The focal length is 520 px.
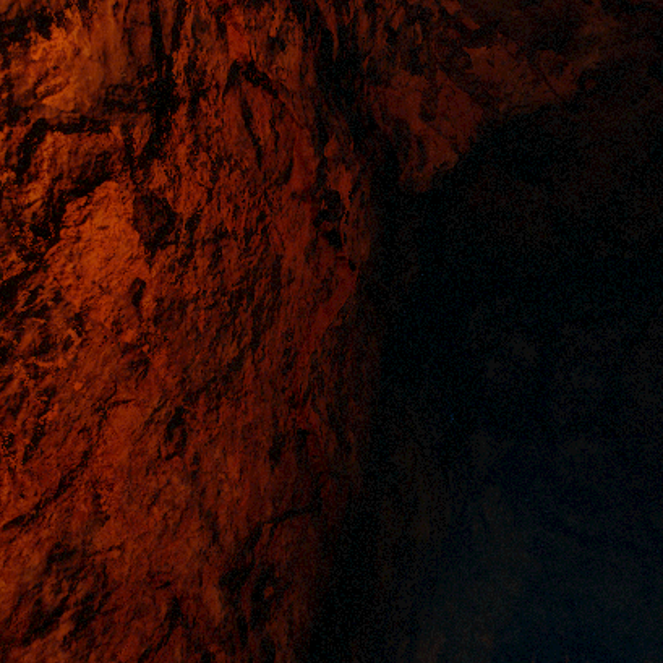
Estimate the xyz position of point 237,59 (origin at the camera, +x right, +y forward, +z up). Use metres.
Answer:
(-0.40, 2.14, 1.14)

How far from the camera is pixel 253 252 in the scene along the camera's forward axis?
86.1 inches

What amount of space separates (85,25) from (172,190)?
0.55 m

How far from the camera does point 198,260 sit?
6.31ft

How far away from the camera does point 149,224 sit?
1767 millimetres

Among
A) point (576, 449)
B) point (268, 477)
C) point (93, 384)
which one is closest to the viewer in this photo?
point (93, 384)

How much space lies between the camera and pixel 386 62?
120 inches

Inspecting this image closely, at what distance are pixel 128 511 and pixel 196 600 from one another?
0.41 metres

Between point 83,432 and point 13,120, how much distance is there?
94cm

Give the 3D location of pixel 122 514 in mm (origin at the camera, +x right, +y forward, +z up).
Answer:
(-684, 1670, -596)

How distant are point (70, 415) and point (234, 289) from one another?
0.79 m

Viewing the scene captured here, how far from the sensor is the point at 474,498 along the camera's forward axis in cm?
557

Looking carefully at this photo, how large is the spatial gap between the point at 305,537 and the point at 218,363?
0.89m

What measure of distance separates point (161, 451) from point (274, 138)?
55.5 inches

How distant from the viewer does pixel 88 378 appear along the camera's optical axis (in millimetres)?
1624

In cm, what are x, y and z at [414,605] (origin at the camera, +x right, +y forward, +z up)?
(66, 426, -222)

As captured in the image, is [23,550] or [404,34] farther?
[404,34]

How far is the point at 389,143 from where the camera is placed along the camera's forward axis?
10.0 ft

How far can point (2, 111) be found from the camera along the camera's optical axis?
55.5 inches

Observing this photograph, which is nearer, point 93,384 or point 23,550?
point 23,550

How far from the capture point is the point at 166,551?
1742 mm

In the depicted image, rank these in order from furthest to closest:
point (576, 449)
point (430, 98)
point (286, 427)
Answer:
point (576, 449) > point (430, 98) > point (286, 427)

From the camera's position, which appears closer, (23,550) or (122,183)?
(23,550)
